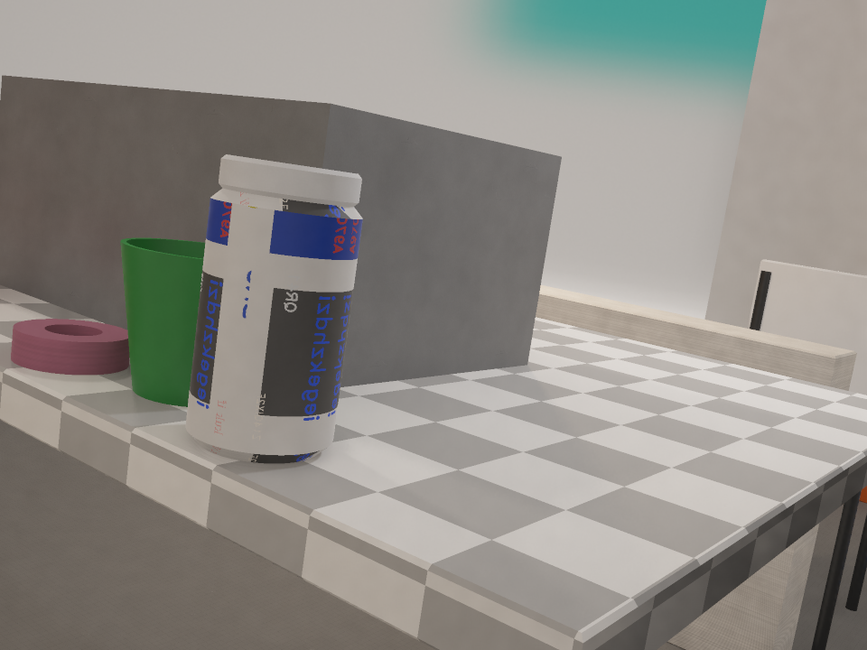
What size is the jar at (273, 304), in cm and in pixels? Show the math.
Actual span ≈ 13.1 cm
Edges: (252, 461), (292, 164)
Apparent span = √((292 − 252)² + (461 − 164)²) = 300 px
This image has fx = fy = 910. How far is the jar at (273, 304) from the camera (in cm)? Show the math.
Depth = focal length × actual span / apparent span = 910 × 13.1 / 300 = 39.7 cm
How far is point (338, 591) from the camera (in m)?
0.352
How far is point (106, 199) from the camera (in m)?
0.656
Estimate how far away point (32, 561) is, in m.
1.956
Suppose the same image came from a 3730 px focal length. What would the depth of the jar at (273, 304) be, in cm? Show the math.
Depth = focal length × actual span / apparent span = 3730 × 13.1 / 300 = 162.9 cm
